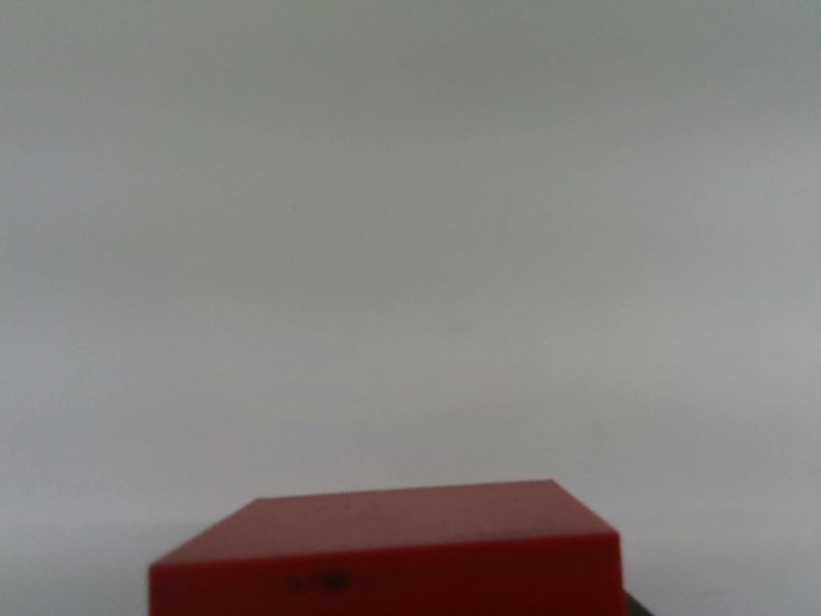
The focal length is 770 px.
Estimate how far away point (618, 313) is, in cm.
16.1
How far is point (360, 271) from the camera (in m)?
0.159
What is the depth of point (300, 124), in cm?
16.7
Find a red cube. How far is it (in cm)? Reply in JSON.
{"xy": [385, 548], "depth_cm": 8.7}
